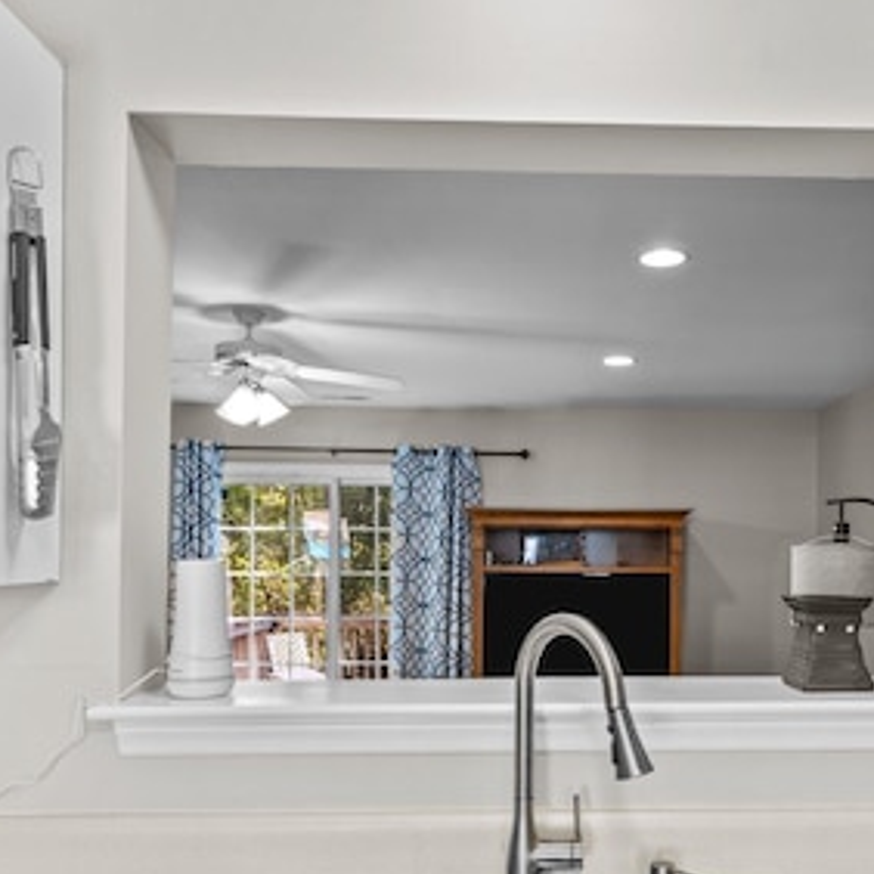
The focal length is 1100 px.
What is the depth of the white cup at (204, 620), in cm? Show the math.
Endpoints: (199, 558), (199, 700)
Real span: about 19.2 cm
Span in pixels = 700 - 558 = 142 px
Distance = focal length * real span / span in pixels = 1100 * 19.2 / 142 = 148.7 cm
